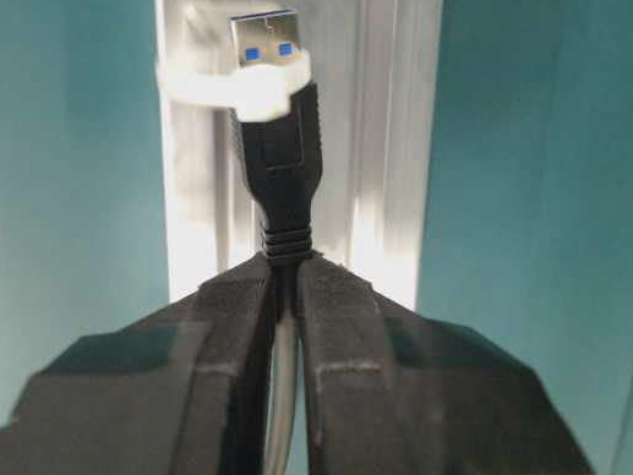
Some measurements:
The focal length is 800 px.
(1) What's the distance between the spot at pixel column 94, row 396 and the spot at pixel column 96, row 296? (Unit: centimeters) Format: JSON
Solution: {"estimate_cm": 14}
(2) What's the distance between the spot at pixel column 37, row 454 and the spot at pixel column 550, row 296? (Unit: centimeters) Format: JSON
Solution: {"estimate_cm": 19}
(3) What's the distance between the spot at pixel column 349, row 137 and the spot at pixel column 530, row 245? (Unit: centimeters) Format: JSON
Solution: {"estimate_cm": 7}
(4) Along the optical axis, what's the offset from the spot at pixel column 94, row 396 to the spot at pixel column 349, row 137? (Unit: centimeters) Format: JSON
Solution: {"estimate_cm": 11}
